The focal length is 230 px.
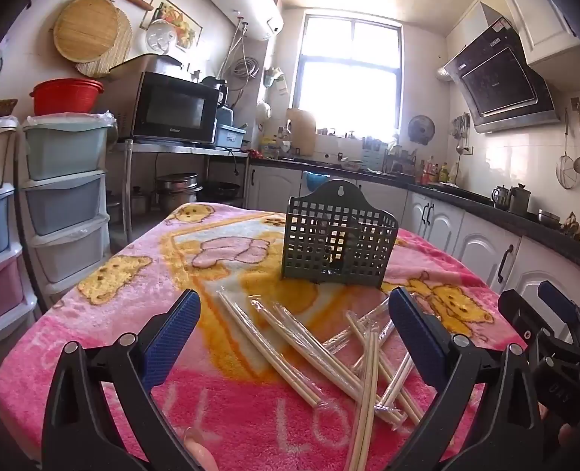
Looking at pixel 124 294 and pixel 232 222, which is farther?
pixel 232 222

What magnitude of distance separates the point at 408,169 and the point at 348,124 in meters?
0.74

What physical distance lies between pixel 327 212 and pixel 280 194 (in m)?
1.38

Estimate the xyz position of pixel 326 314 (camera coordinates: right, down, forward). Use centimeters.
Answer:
(4.8, 10.2, 28.5)

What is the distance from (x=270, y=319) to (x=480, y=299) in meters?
0.41

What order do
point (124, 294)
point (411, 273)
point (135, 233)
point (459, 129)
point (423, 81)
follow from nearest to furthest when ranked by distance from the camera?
1. point (124, 294)
2. point (411, 273)
3. point (135, 233)
4. point (459, 129)
5. point (423, 81)

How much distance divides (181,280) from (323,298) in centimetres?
21.0

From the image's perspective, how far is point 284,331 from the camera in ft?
0.78

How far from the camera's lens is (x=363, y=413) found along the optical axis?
13.5 centimetres

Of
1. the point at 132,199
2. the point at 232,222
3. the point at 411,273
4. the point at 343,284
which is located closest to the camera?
the point at 343,284

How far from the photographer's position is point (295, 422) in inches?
5.38

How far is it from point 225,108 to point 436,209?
1.58 m

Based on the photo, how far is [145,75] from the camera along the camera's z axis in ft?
1.82

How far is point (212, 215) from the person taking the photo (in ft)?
2.18

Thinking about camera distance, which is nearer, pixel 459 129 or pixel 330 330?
pixel 330 330

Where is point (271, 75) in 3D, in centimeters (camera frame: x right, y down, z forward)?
(-17.5, -151.5, 181.3)

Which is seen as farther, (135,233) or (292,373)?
(135,233)

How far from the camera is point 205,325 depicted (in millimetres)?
233

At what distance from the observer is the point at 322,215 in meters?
0.40

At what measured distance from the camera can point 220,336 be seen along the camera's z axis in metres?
0.22

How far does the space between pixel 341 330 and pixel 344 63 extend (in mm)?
2613

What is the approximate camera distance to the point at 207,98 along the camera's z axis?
32.87 inches

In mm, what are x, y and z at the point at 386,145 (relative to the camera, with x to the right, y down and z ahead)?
(934, -868, 1980)
